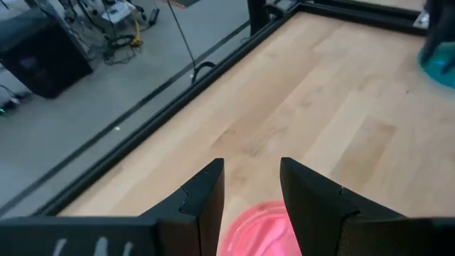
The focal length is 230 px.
Input: fingertips to the pink plate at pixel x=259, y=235 under 110 millimetres?
Output: no
